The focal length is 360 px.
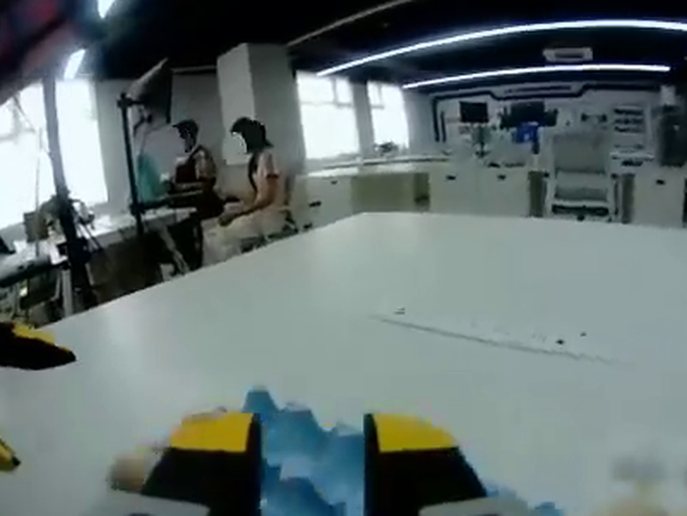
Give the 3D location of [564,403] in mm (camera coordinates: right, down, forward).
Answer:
(123, 80, 159)

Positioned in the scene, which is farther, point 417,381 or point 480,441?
point 417,381

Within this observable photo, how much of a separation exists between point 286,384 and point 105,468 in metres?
0.110

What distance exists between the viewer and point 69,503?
0.107 meters

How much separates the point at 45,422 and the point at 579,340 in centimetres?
33.4

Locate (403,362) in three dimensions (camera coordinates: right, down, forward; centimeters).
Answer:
(3.4, 5.8, 19.2)

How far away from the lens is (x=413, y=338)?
20.6 cm

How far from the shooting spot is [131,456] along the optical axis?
13.8 centimetres

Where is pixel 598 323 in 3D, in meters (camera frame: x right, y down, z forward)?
(0.178, 0.046, 0.201)

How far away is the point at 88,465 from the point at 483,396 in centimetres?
21.1

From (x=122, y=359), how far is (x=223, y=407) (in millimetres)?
80

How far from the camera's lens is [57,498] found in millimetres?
107

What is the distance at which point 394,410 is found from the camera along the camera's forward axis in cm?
16.7

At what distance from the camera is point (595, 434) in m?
0.140

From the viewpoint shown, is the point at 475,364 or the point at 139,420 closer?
the point at 139,420

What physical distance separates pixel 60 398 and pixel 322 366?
6.54 inches

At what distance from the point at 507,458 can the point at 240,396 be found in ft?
0.454

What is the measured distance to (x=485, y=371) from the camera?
7.21 inches

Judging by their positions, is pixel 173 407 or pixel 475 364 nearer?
pixel 173 407

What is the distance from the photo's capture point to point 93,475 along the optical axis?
0.407 ft

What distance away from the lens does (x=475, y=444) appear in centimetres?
14.8
